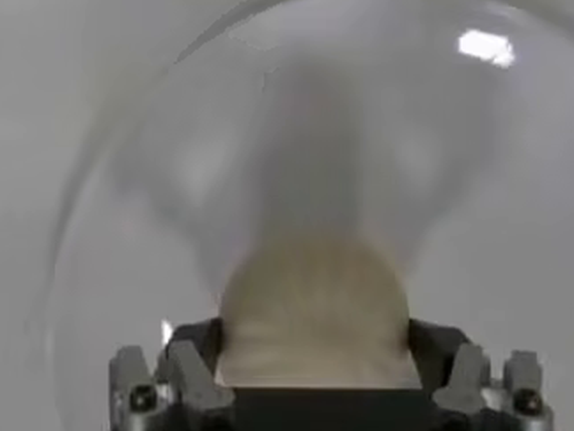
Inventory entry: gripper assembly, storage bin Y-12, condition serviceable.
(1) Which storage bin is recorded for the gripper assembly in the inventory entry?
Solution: Bin Y-12
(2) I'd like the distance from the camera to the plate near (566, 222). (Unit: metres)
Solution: approx. 0.298 m
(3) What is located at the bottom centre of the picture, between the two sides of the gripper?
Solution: It is a tan, rounded object with a flat lower edge.
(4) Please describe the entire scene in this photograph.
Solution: A gripper with dark and grey metallic parts extends into view from the bottom edge, with a rounded, tan object between its two sides. Behind it is a large, round, pale, glossy surface that shows blurred grey shadows or reflections and a bright highlight. The surroundings are a plain light grey.
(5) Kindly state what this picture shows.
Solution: The picture shows a gripper with a rounded tan object between its jaws, in front of a large, round, shiny, pale surface.
